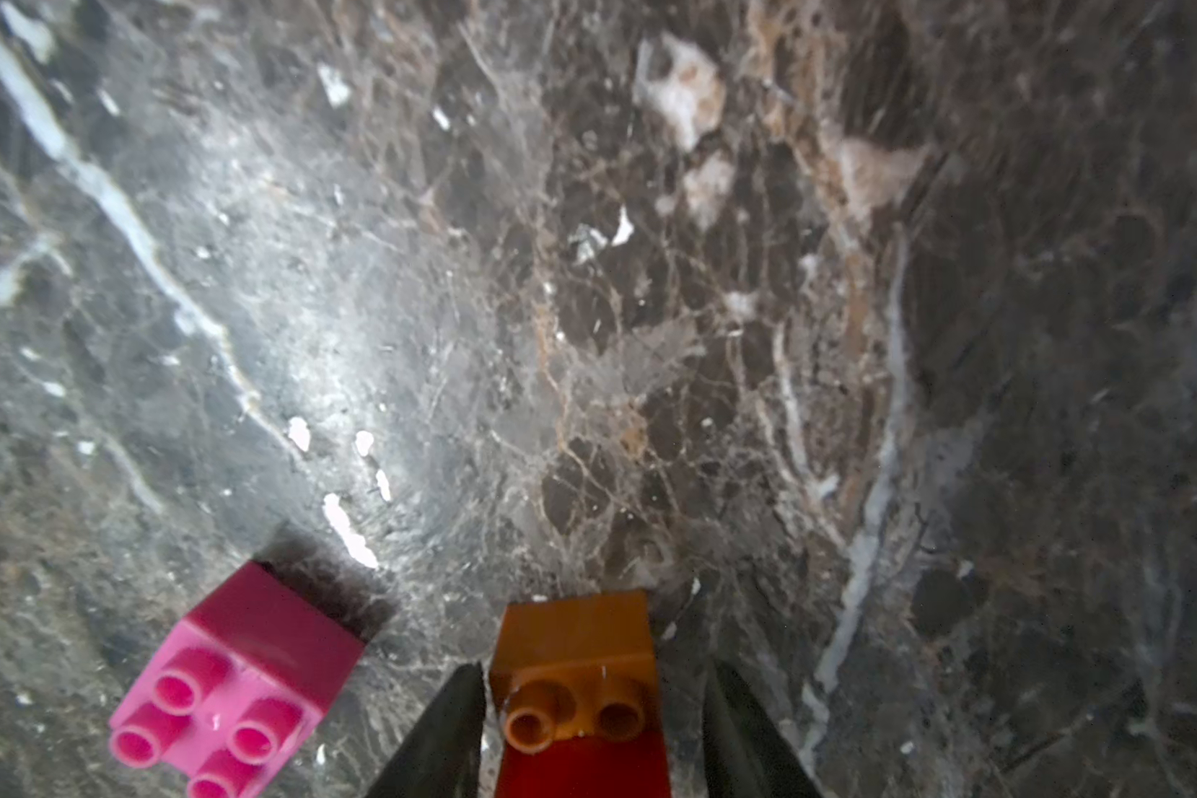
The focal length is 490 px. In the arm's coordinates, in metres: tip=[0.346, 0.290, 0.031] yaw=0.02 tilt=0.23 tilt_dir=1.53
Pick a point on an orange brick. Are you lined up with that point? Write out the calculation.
Orange brick: pixel (574, 641)
Going straight down, the gripper lands at: (587, 688)
Offset right in the image ≈ -0.003 m
Offset up in the image ≈ 0.008 m
Image right, in the arm's axes = (cos(yaw), sin(yaw)) = (cos(0.02), sin(0.02)) = (1.000, 0.020)
Image up, in the arm's axes = (-sin(yaw), cos(yaw)) = (-0.020, 1.000)
Move = offset right × image right + offset up × image up = -0.003 × (1.000, 0.020) + 0.008 × (-0.020, 1.000) = (-0.003, 0.008) m
New position = tip + move = (0.346, 0.290) + (-0.003, 0.008) = (0.343, 0.298) m
Distance to move = √((-0.003)² + 0.008²) = 0.009 m
Lined up (within 0.02 m)? 0.009 < 0.02, so yes
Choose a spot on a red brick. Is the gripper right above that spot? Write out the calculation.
Red brick: pixel (580, 782)
Going straight down, the gripper lands at: (587, 688)
Offset right in the image ≈ -0.001 m
Offset up in the image ≈ -0.009 m
Image right, in the arm's axes = (cos(yaw), sin(yaw)) = (cos(0.02), sin(0.02)) = (1.000, 0.020)
Image up, in the arm's axes = (-sin(yaw), cos(yaw)) = (-0.020, 1.000)
Move = offset right × image right + offset up × image up = -0.001 × (1.000, 0.020) + (-0.009) × (-0.020, 1.000) = (-0.001, -0.009) m
New position = tip + move = (0.346, 0.290) + (-0.001, -0.009) = (0.345, 0.281) m
Distance to move = √((-0.001)² + (-0.009)²) = 0.009 m
Lined up (within 0.02 m)? 0.009 < 0.02, so yes
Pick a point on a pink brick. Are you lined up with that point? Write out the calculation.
Pink brick: pixel (235, 692)
Going straight down, the gripper lands at: (587, 688)
Offset right in the image ≈ -0.068 m
Offset up in the image ≈ 0.000 m
Image right, in the arm's axes = (cos(yaw), sin(yaw)) = (cos(0.02), sin(0.02)) = (1.000, 0.020)
Image up, in the arm's axes = (-sin(yaw), cos(yaw)) = (-0.020, 1.000)
Move = offset right × image right + offset up × image up = -0.068 × (1.000, 0.020) + 0.000 × (-0.020, 1.000) = (-0.068, -0.001) m
New position = tip + move = (0.346, 0.290) + (-0.068, -0.001) = (0.278, 0.289) m
Distance to move = √((-0.068)² + (-0.001)²) = 0.068 m
Lined up (within 0.02 m)? 0.068 ≥ 0.02, so no
